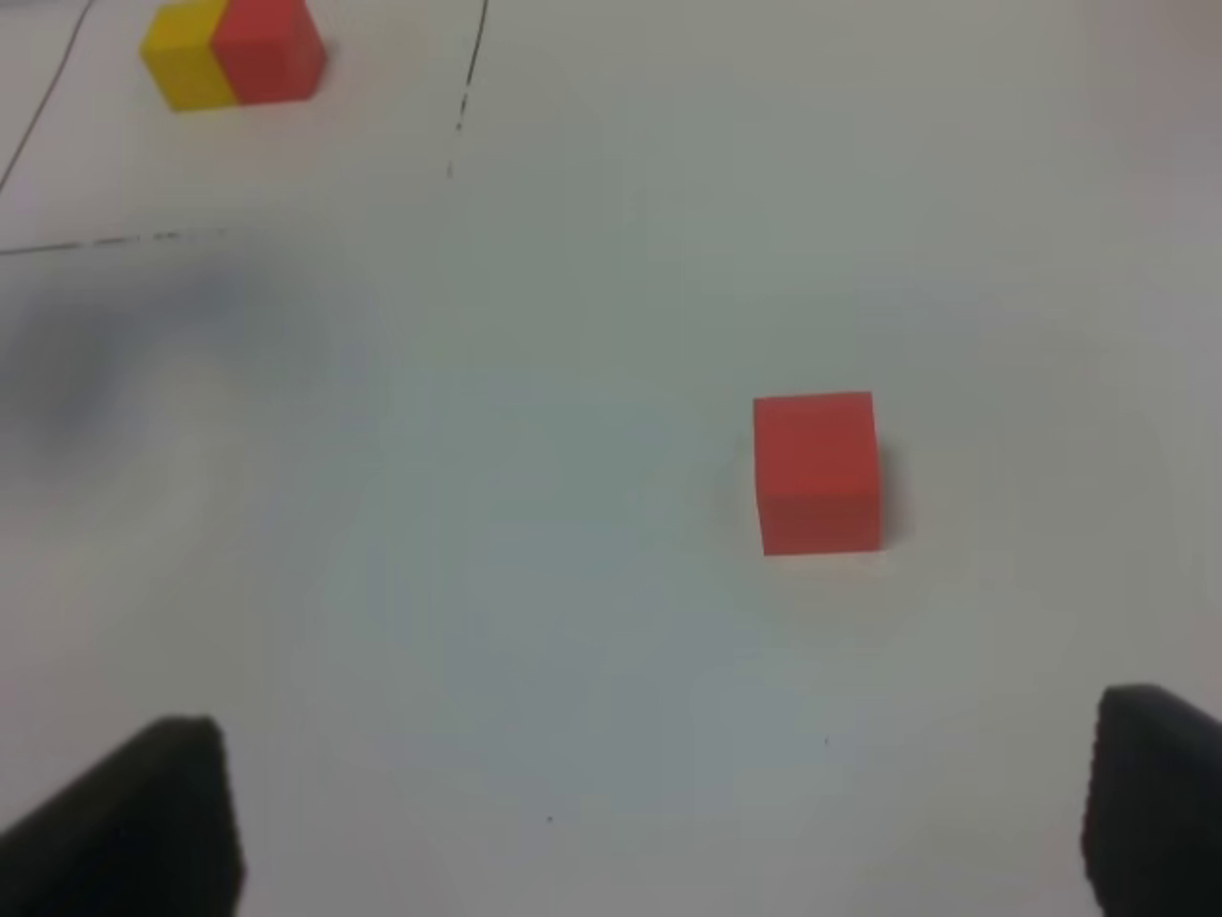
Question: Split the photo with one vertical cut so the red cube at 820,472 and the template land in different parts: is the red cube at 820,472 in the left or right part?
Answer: right

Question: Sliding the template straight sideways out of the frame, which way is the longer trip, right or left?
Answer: right

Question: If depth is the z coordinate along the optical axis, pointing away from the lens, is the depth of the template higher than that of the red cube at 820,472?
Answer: yes

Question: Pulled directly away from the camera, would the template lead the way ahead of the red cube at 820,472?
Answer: yes

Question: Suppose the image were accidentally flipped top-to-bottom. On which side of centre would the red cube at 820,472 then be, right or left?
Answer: right

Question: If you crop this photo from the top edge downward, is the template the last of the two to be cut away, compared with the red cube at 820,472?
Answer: no

